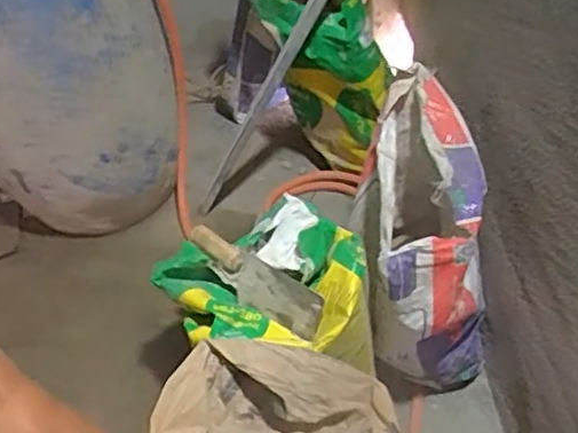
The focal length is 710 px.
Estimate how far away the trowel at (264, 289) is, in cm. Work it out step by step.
Edge pixels: (188, 236), (321, 316)
Real span ~ 24.4 cm
Apparent span = sqrt((321 - 188)**2 + (316 - 236)**2) = 155 px
Depth = focal length * real span / apparent span = 710 * 24.4 / 155 = 111.8 cm
